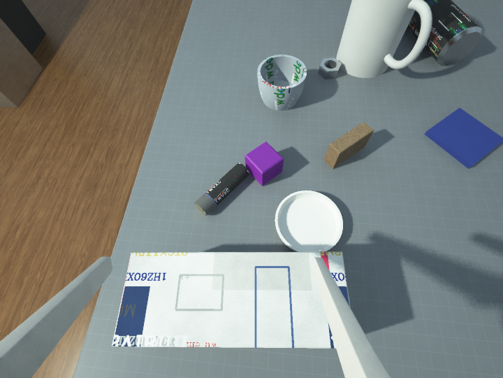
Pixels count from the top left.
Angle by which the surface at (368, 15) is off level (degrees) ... 90
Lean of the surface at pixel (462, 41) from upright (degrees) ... 1
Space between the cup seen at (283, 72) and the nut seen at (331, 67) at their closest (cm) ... 4.2
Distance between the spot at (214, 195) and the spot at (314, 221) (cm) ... 10.6
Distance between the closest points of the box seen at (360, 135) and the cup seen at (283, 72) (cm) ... 7.9
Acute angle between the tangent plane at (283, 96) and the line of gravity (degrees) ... 4
